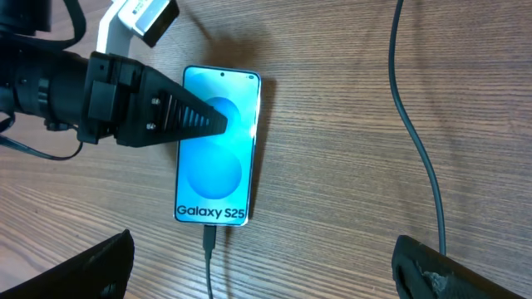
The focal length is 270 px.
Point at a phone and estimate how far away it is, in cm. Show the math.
Location: (214, 157)
Endpoints: (211, 223), (223, 68)
Apparent size = √((223 − 211)² + (223 − 68)²) = 155 px
True size ≈ 14.4 cm
Depth = focal length × true size / apparent size = 270 × 14.4 / 155 = 25.1 cm
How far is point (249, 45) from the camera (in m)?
0.268
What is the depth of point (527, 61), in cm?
18.2
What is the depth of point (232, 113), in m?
0.249
